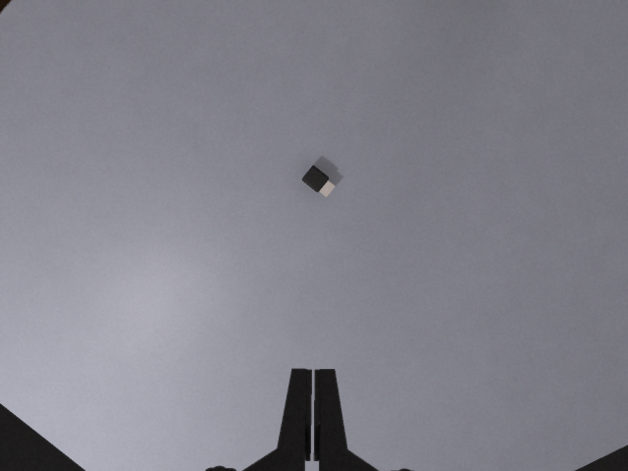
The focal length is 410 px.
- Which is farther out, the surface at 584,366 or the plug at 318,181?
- The surface at 584,366
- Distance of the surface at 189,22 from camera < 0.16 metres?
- No
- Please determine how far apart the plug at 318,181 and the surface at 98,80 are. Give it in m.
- 0.215 metres
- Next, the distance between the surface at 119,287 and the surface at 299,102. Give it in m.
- 0.269 metres
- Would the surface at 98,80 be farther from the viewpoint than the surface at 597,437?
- No
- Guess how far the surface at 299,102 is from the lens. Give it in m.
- 0.365 metres
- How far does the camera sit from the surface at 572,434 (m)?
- 0.485 metres
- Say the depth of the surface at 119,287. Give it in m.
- 0.430 metres
